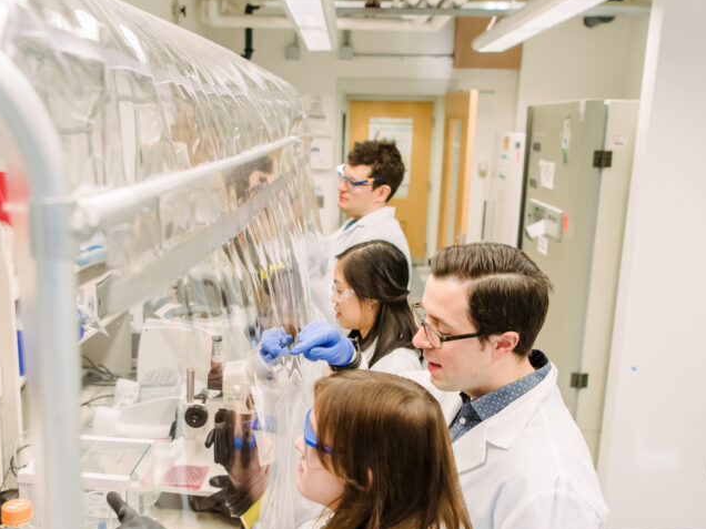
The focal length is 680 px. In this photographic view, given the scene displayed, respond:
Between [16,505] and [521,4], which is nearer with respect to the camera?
[16,505]

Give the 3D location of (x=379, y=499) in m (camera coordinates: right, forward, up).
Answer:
(0.04, 1.05, -0.37)

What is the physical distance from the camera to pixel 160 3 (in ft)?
13.8

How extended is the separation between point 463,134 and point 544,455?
408 centimetres

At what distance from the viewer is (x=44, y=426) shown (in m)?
0.48

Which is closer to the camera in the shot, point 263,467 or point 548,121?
point 263,467

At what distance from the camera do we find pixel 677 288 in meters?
2.96

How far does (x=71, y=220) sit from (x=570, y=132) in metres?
3.35

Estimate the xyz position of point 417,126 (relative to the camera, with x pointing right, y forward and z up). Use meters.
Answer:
(0.62, 6.75, 1.34)

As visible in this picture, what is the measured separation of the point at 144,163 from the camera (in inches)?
30.9

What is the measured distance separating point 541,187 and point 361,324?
89.4 inches

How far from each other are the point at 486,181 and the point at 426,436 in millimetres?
5225

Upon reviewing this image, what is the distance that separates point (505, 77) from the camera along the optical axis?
578 cm

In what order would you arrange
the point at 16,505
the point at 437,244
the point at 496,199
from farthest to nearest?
the point at 437,244 > the point at 496,199 > the point at 16,505

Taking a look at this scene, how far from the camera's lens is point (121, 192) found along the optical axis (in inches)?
21.5

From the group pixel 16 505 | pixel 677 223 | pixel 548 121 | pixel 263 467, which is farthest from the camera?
pixel 548 121

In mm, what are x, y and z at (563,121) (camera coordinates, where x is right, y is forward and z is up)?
(1080, 3632, 738)

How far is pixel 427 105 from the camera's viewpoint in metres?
6.70

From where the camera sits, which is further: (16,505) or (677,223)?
(677,223)

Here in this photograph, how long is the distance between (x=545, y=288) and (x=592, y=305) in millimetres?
2078

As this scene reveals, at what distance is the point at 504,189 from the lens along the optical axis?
5.06 meters

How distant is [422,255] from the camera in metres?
7.10

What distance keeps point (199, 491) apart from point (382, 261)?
3.51ft
